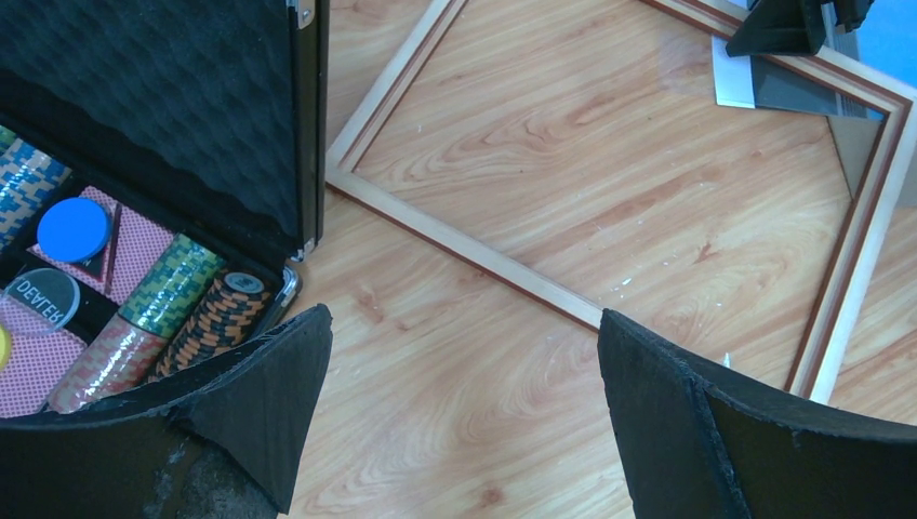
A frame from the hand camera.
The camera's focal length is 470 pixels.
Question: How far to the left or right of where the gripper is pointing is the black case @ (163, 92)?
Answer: About 189 mm left.

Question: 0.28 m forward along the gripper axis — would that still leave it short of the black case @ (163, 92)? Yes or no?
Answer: No.

